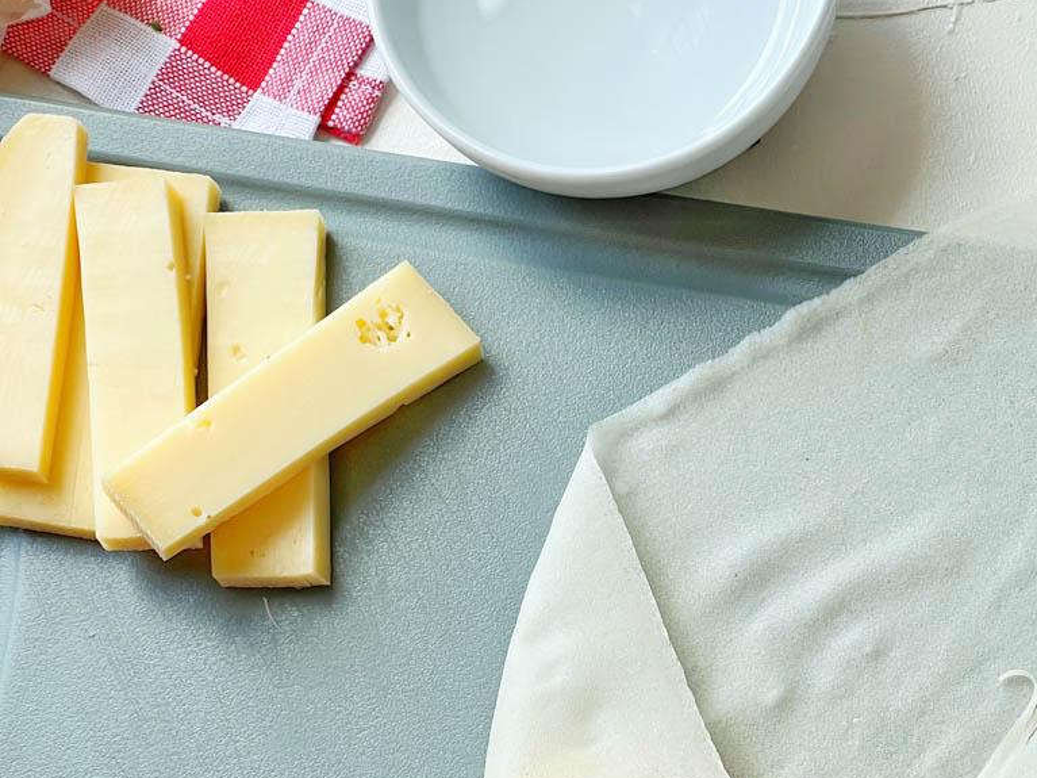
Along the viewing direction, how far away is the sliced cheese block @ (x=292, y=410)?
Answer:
415 mm
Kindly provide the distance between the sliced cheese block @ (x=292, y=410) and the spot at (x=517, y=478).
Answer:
49 mm
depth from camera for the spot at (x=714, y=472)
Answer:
415 mm
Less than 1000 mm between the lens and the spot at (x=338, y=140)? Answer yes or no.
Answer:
yes
